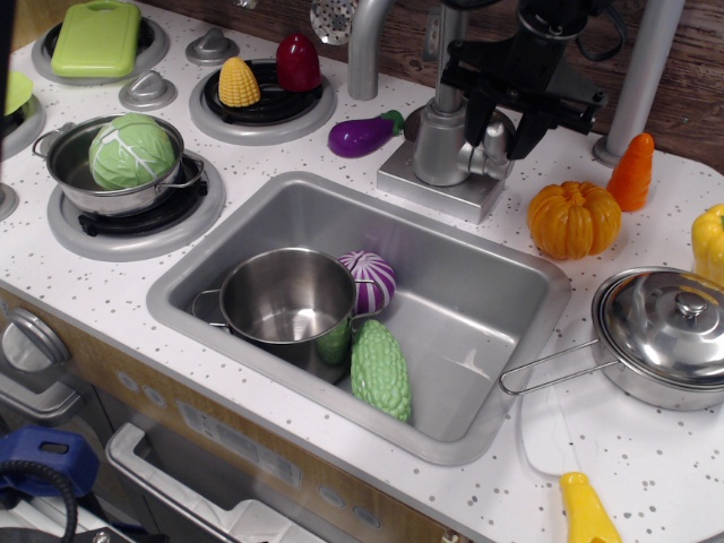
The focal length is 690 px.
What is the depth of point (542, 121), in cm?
43.5
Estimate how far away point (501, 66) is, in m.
0.43
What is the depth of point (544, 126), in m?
0.44
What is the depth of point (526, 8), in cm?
38.7
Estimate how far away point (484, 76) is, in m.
0.44
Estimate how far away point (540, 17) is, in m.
0.38
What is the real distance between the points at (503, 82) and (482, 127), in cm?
3.2
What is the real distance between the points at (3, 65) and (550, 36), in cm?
30.7
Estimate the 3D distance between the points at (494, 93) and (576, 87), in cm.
5.0
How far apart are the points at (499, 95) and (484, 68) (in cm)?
2.5
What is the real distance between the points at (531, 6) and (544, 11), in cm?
0.9
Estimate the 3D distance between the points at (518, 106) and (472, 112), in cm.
3.0
